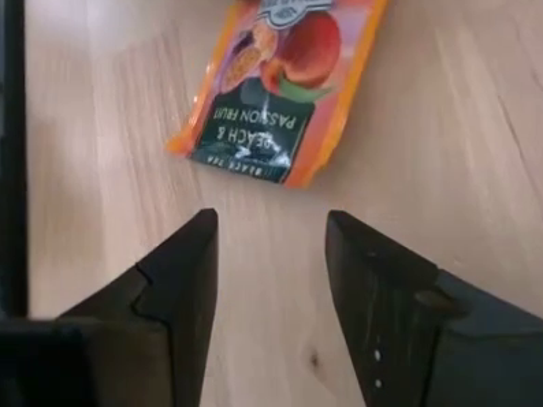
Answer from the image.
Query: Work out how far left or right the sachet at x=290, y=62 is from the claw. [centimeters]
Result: 0.7 right
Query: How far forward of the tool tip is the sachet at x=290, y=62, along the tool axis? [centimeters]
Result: 4.9
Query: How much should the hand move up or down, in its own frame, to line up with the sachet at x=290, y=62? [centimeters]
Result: 3.6 up
